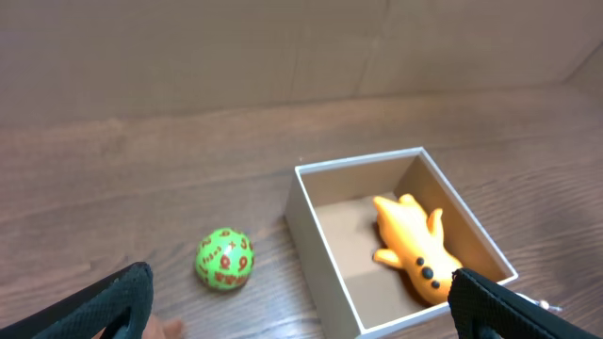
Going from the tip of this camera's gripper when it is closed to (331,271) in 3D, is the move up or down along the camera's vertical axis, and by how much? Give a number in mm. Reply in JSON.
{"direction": "down", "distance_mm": 63}

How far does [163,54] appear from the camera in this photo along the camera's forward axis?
1.453 feet

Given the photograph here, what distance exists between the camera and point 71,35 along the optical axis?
0.39 meters

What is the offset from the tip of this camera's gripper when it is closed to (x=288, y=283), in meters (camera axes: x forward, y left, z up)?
(0.277, 0.016, -0.105)

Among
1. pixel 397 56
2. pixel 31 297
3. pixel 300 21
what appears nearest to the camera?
pixel 31 297

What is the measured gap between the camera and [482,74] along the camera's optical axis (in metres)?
0.72

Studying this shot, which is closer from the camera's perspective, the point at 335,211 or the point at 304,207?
the point at 304,207

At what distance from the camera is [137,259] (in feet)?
1.19

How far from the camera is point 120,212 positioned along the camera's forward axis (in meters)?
0.40

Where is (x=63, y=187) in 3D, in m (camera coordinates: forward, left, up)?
(0.405, 0.320, -0.023)

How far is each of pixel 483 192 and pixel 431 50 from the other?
0.29 metres

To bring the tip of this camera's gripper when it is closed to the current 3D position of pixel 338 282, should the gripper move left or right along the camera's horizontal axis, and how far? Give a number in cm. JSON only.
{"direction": "right", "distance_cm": 3.4}

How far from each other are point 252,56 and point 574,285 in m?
0.59

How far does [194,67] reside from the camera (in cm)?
47.5

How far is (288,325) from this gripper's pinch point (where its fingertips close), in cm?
28.5

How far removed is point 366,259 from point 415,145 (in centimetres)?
26.8

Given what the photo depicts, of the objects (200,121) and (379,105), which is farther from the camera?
(379,105)

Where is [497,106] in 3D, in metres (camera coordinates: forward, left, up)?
(0.711, -0.455, 0.149)

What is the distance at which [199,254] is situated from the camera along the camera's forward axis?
0.33 metres

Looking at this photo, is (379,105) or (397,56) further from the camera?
(379,105)

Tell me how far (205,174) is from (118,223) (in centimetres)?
13.0

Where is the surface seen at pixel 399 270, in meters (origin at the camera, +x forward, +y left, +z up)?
(0.404, -0.129, -0.133)

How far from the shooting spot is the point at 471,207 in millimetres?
499

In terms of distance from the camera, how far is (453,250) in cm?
37.6

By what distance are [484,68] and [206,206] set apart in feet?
2.24

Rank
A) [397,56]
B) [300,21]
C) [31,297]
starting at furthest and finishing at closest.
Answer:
[397,56]
[300,21]
[31,297]

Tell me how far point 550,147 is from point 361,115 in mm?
417
